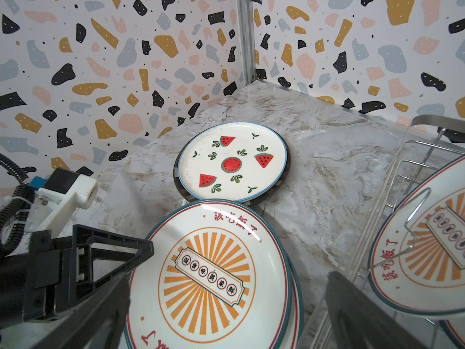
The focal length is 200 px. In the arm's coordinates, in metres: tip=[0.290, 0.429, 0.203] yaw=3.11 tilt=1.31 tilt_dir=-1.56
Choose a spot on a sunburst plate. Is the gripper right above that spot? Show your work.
Sunburst plate: pixel (210, 275)
Where the gripper would land: below the picture
Offset right in the picture ≈ -0.049 m
Offset up in the picture ≈ 0.069 m
Picture right, in the arm's axes = (cos(yaw), sin(yaw)) = (cos(3.11), sin(3.11)) = (-1.000, 0.032)
Picture up, in the arm's axes = (-sin(yaw), cos(yaw)) = (-0.032, -1.000)
Move = offset right · picture right + offset up · picture up = -0.049 · (-1.000, 0.032) + 0.069 · (-0.032, -1.000) = (0.047, -0.071) m
New position = tip + move = (0.290, 0.429) + (0.047, -0.071) = (0.337, 0.358) m
Length of the move = √(0.047² + (-0.071)²) = 0.085 m
Lined up (within 0.02 m)? 0.085 ≥ 0.02, so no
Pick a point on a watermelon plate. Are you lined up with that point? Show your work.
Watermelon plate: pixel (232, 162)
Where the gripper would land: below the picture
Offset right in the picture ≈ -0.014 m
Offset up in the picture ≈ 0.258 m
Picture right, in the arm's axes = (cos(yaw), sin(yaw)) = (cos(3.11), sin(3.11)) = (-1.000, 0.032)
Picture up, in the arm's axes = (-sin(yaw), cos(yaw)) = (-0.032, -1.000)
Move = offset right · picture right + offset up · picture up = -0.014 · (-1.000, 0.032) + 0.258 · (-0.032, -1.000) = (0.006, -0.258) m
New position = tip + move = (0.290, 0.429) + (0.006, -0.258) = (0.296, 0.171) m
Length of the move = √(0.006² + (-0.258)²) = 0.258 m
Lined up (within 0.02 m)? 0.258 ≥ 0.02, so no
